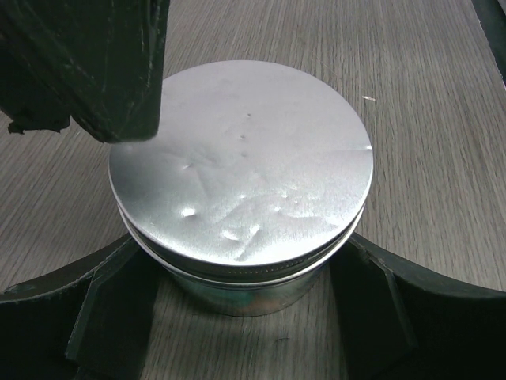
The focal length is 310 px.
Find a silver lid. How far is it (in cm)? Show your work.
Pixel: (254, 173)
Edge pixels: (109, 164), (372, 164)
Apparent size = 372 − 109 = 263 px
Physical size ≈ 7.8 cm
Depth = focal length × physical size / apparent size = 310 × 7.8 / 263 = 9.2 cm
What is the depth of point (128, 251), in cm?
10.6
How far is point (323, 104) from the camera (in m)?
0.104
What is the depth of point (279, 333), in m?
0.130
